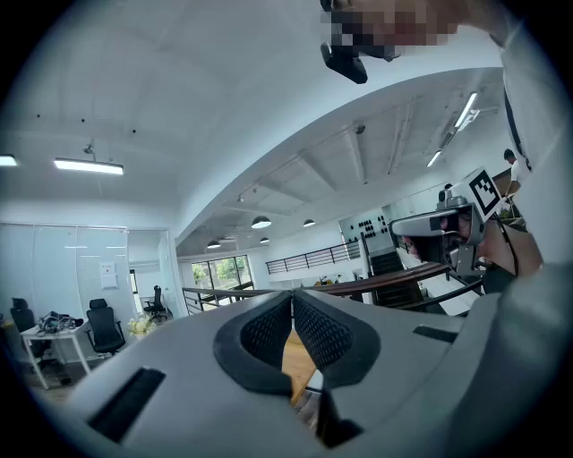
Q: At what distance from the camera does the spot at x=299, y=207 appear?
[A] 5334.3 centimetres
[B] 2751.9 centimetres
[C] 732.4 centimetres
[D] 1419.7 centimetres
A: [C] 732.4 centimetres
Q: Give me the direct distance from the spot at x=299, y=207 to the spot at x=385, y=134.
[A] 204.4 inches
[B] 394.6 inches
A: [A] 204.4 inches
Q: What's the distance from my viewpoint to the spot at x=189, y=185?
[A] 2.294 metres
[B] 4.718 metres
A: [A] 2.294 metres
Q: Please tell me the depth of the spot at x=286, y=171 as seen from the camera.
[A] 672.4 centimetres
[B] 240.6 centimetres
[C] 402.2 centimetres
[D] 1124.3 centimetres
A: [C] 402.2 centimetres
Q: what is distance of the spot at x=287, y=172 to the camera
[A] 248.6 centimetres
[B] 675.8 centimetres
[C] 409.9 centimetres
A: [C] 409.9 centimetres
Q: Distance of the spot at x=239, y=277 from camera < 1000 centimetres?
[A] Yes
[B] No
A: [A] Yes
